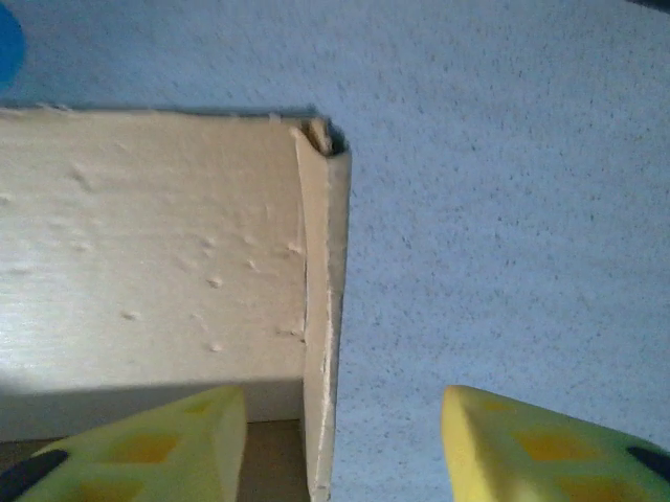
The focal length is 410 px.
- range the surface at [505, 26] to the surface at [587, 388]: 343 mm
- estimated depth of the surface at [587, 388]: 375 mm
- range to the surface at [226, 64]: 318 mm
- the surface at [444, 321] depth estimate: 347 mm
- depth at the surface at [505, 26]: 374 mm
